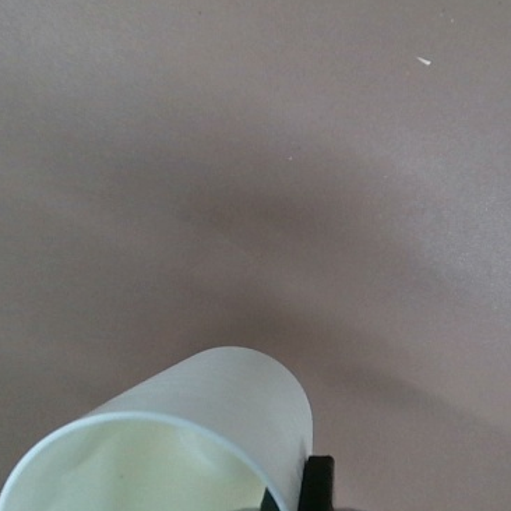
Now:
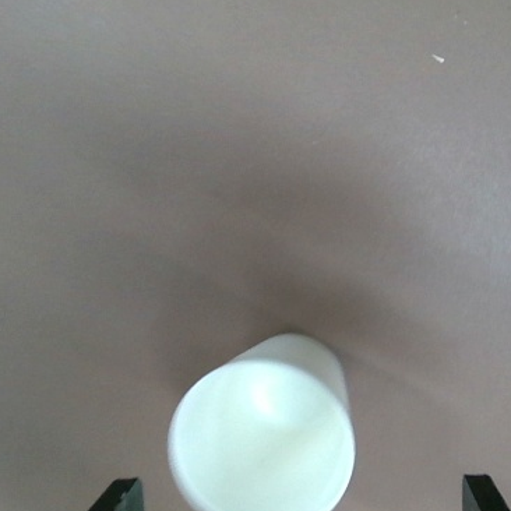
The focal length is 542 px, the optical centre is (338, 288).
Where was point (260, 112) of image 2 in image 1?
[229, 126]
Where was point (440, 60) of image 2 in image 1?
[426, 63]
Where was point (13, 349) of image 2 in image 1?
out of view
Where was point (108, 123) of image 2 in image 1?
[61, 144]
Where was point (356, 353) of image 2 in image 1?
[346, 390]
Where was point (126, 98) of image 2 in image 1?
[81, 116]
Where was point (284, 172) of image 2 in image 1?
[258, 191]
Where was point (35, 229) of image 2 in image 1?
out of view
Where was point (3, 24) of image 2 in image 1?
out of view
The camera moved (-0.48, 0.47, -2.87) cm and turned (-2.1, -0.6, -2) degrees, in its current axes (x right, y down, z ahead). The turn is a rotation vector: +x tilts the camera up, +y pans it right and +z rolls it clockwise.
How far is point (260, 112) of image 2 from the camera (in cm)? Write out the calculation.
Same point in image 1: (229, 126)
Lens distortion: small
With the camera's turn undone = (229, 126) rotated by (2.1, 0.6, 2) degrees = (240, 101)
Parallax in x = 240 - 260 = -20 px
Pixels from centre = 240 - 338 = -98 px
Depth = (focal length · move right - pixels from centre · move ahead) / parallax = (542 · (-0.48) - (-98) · (-2.87)) / (-20) = (-260.16 - 281.26) / (-20) = -541.42 / (-20) = 27.1 cm
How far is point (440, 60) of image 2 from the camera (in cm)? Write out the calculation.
Same point in image 1: (426, 63)
Lens distortion: small
With the camera's turn undone = (426, 63) rotated by (2.1, 0.6, 2) degrees = (442, 42)
Parallax in y = 42 - 60 = -18 px
Pixels from centre = 42 - 288 = -246 px
Depth = (focal length · move down - pixels from centre · move ahead) / parallax = (542 · 0.47 - (-246) · (-2.87)) / (-18) = (254.74 - 706.02) / (-18) = -451.28 / (-18) = 25.1 cm
